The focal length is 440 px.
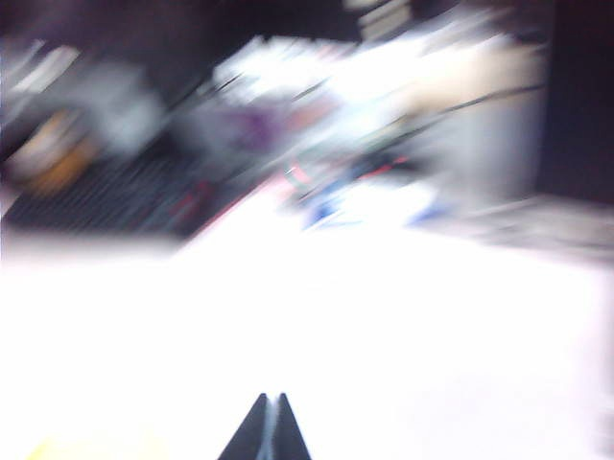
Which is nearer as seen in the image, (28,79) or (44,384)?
(44,384)

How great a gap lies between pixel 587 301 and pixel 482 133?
227 millimetres

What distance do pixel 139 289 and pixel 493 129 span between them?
51.2cm

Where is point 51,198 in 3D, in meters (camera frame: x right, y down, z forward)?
(-0.453, -0.052, 0.761)

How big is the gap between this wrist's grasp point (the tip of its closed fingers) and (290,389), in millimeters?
387

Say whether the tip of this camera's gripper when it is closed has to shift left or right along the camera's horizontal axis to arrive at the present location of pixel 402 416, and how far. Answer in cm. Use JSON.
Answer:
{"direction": "right", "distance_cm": 9.5}

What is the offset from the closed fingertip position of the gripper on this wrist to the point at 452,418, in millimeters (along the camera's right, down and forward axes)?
(140, 141, 315)

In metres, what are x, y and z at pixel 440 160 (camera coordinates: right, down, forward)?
(0.174, -0.093, 0.593)

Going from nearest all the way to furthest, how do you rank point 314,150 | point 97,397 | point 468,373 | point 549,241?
1. point 468,373
2. point 97,397
3. point 549,241
4. point 314,150

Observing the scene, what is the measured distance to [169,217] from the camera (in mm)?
674

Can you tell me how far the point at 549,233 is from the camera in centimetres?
56.1

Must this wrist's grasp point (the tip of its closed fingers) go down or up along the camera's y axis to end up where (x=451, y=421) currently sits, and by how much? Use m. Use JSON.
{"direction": "down", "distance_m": 0.143}

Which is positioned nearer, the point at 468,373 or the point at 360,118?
the point at 468,373

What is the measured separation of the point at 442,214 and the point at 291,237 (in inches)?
8.65

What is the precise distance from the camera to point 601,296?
0.488m

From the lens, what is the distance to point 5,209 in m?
0.773

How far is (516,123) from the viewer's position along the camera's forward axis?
513mm

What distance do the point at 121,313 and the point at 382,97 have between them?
51.4 cm

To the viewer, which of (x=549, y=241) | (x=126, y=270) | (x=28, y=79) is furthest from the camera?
(x=28, y=79)

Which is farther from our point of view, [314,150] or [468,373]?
[314,150]

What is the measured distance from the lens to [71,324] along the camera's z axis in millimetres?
583

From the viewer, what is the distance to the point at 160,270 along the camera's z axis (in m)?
0.639

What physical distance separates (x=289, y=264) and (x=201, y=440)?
0.248 metres

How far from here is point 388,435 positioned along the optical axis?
408mm

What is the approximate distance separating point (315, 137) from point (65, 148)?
446mm

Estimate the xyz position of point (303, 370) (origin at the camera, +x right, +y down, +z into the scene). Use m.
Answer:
(-0.010, 0.154, 0.474)

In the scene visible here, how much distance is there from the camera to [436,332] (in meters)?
0.485
